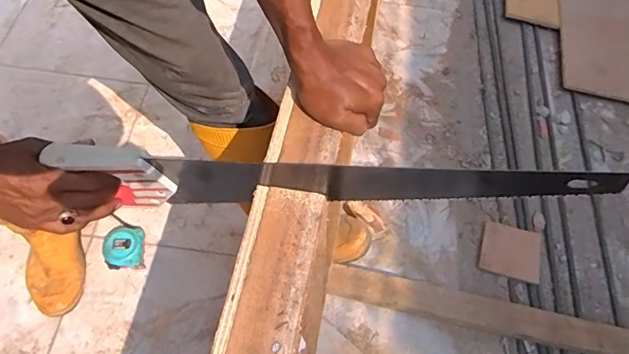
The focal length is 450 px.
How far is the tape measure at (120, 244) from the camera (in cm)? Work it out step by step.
Edge pixels: (123, 224), (123, 268)
Actual size ~ 8.6 cm
Size in pixels = 268 - 224 = 44 px
Depth = focal length * actual size / size in pixels = 450 * 8.6 / 44 = 88.0 cm
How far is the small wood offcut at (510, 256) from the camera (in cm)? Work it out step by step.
Edge pixels: (480, 244), (540, 259)
Actual size ~ 13.0 cm
Size in pixels = sqrt((540 - 480)**2 + (259 - 244)**2) = 62 px
Depth = focal length * actual size / size in pixels = 450 * 13.0 / 62 = 94.4 cm
